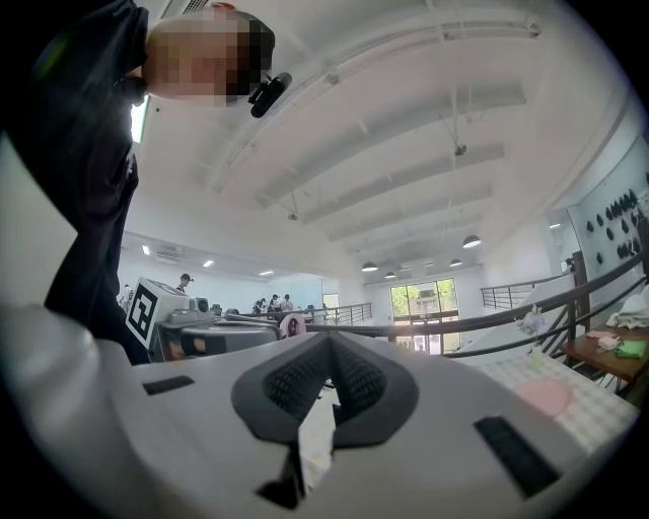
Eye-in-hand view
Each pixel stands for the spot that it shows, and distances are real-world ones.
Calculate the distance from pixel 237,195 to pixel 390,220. Around 4.33 metres.
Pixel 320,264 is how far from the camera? Around 5.09 metres.
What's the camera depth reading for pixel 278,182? Around 3.04 metres.
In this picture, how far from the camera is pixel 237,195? Around 3.05 metres.
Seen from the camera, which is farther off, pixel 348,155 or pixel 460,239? Pixel 460,239.
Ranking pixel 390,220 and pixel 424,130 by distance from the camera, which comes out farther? Pixel 390,220.
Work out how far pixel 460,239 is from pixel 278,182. Around 7.19 metres.
